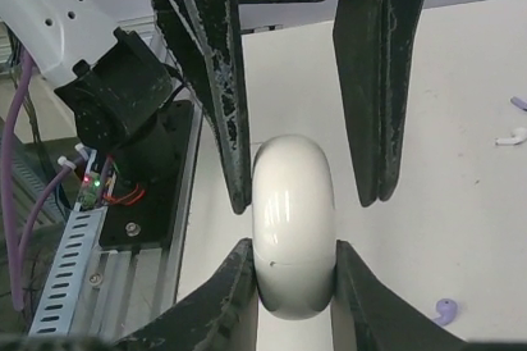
How wide is the white round charging case from the gripper's point of view in metres? Roughly 0.020 metres
Need depth of the white round charging case from the camera. Report lengths in metres. Roughly 0.117 metres
Measure longest side of the white round charging case. Report lengths in metres. Roughly 0.046 metres
